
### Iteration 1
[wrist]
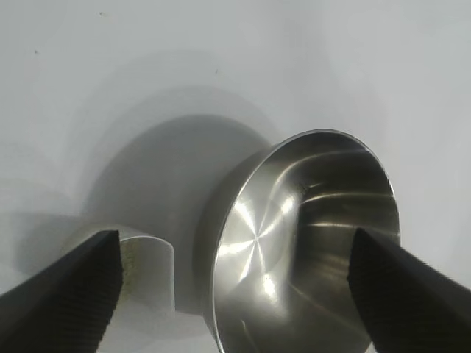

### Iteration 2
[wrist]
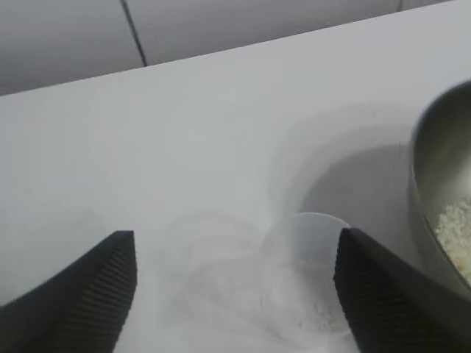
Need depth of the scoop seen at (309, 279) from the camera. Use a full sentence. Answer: The camera is separated from the scoop seen at (309, 279) by 29.8cm.
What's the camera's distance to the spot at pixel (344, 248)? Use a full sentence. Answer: The range from the camera to the spot at pixel (344, 248) is 11.5cm.
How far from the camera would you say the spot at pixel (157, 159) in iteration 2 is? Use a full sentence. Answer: In camera coordinates, the spot at pixel (157, 159) in iteration 2 has a depth of 36.3cm.
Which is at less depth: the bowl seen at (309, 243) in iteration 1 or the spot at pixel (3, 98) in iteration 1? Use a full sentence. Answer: Weighing the bowl seen at (309, 243) in iteration 1 against the spot at pixel (3, 98) in iteration 1 for camera distance, the nearer is the spot at pixel (3, 98) in iteration 1.
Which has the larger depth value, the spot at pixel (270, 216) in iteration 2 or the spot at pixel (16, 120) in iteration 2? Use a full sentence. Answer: Of the spot at pixel (270, 216) in iteration 2 and the spot at pixel (16, 120) in iteration 2, the camera is farther from the spot at pixel (16, 120) in iteration 2.
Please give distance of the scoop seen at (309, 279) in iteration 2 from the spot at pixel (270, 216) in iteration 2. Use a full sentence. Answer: The distance from the scoop seen at (309, 279) in iteration 2 to the spot at pixel (270, 216) in iteration 2 is 6.2cm.
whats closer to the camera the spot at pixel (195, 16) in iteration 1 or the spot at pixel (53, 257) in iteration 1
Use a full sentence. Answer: Depth-wise, of the spot at pixel (195, 16) in iteration 1 and the spot at pixel (53, 257) in iteration 1, the nearer is the spot at pixel (53, 257) in iteration 1.
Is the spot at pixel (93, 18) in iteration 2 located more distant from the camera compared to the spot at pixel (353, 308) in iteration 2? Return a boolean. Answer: true
